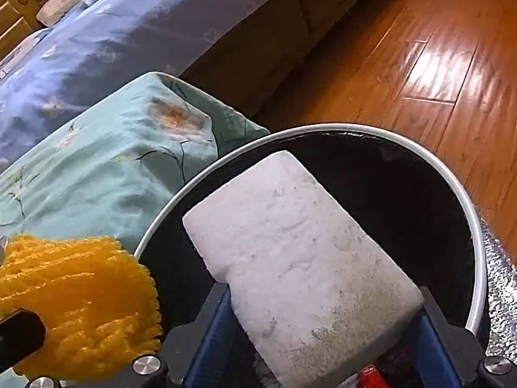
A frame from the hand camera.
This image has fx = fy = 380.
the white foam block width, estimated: 4.4 cm
